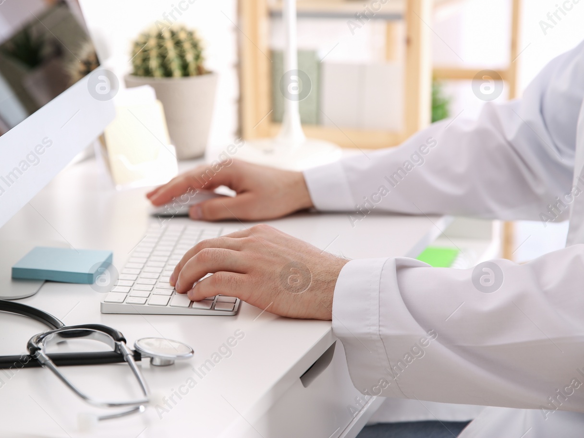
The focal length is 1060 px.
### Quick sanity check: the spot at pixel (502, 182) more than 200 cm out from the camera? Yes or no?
No

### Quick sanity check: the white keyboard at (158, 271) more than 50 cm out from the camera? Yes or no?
Yes

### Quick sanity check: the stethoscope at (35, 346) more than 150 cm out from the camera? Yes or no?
No

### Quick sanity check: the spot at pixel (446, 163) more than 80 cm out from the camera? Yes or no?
Yes

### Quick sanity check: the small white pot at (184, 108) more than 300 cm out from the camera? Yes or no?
No

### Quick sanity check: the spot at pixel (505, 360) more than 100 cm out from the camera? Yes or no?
No

